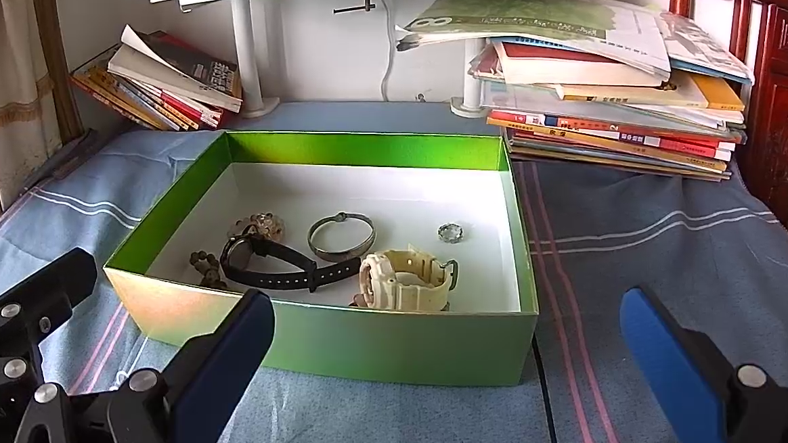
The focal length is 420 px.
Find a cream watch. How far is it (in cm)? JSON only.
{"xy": [386, 286], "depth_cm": 25.5}
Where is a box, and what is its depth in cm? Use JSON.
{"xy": [416, 185], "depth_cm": 39.5}
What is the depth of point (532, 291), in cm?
21.3
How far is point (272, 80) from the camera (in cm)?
65.4
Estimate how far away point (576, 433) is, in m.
0.203
